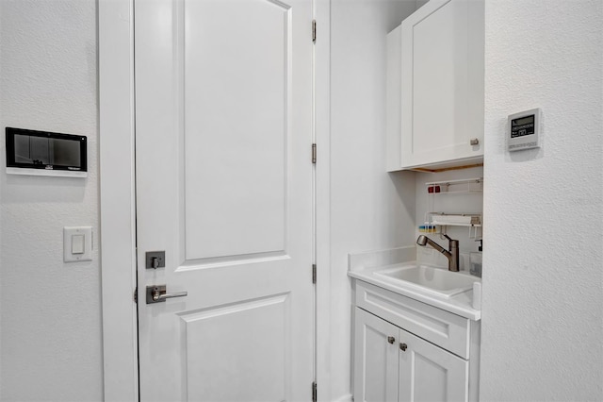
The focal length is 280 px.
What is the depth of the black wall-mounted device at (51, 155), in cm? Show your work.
Opposite edges: (5, 150), (87, 155)
Physical size ~ 27.3 cm
Apparent size = sqrt((87 - 5)**2 + (155 - 150)**2) = 82 px
Depth = focal length * physical size / apparent size = 280 * 27.3 / 82 = 93.2 cm
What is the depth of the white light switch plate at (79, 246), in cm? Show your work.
Opposite edges: (77, 226), (77, 262)
Physical size ~ 12.3 cm
Apparent size = 262 - 226 = 36 px
Depth = focal length * physical size / apparent size = 280 * 12.3 / 36 = 95.7 cm
